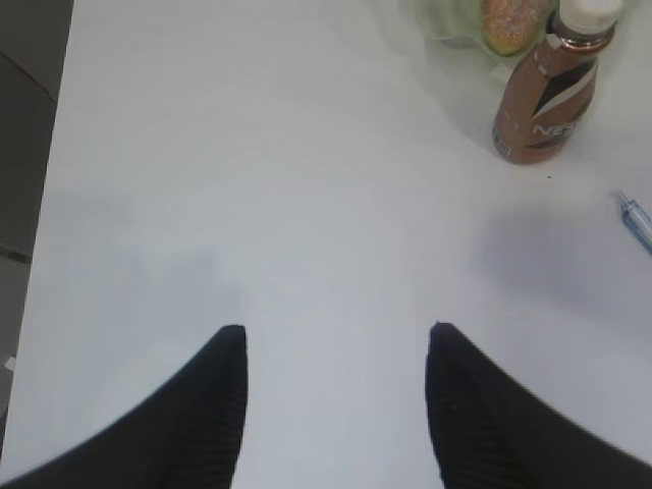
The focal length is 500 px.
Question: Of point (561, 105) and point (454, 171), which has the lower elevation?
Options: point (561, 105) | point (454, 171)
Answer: point (454, 171)

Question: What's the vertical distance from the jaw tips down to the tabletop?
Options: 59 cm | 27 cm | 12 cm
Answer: 27 cm

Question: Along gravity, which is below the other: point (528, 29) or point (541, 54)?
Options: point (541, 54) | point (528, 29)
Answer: point (528, 29)

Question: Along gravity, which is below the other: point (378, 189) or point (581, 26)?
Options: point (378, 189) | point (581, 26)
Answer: point (378, 189)

